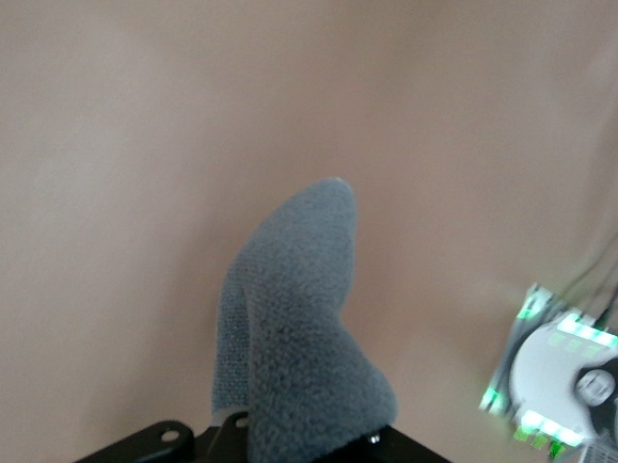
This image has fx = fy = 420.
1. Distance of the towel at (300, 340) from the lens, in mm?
The camera is separated from the towel at (300, 340) by 139 mm.
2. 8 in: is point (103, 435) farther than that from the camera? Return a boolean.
True
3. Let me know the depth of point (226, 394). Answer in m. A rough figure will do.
The camera is separated from point (226, 394) by 0.15 m.
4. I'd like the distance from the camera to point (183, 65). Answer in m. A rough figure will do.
The camera sees point (183, 65) at a depth of 0.42 m.
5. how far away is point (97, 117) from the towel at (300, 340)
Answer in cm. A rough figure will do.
The vector from the towel at (300, 340) to point (97, 117) has a length of 35 cm.
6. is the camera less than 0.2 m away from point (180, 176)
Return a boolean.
False
